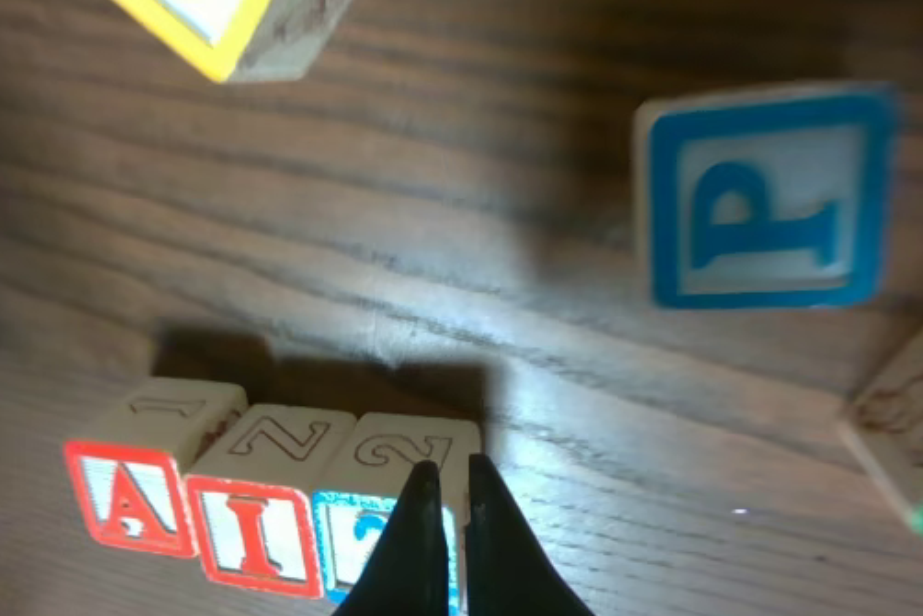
**Question:** Is the arm lined up on the block at 762,173, give or take 2 in? Answer in JSON.
**Answer:** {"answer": false}

**Question:** How far in front of the end effector tip, along its axis, is the cube at 254,475 in inches? Roughly is fine. Answer in JSON.
**Answer:** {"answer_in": 1}

**Question:** Give me the depth of the block at 762,173. I need it in inches. Roughly is fine. Answer in JSON.
**Answer:** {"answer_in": 3}

**Question:** Does the direction the gripper faces take it within 1 in of the cube at 254,475? Answer in JSON.
**Answer:** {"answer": false}

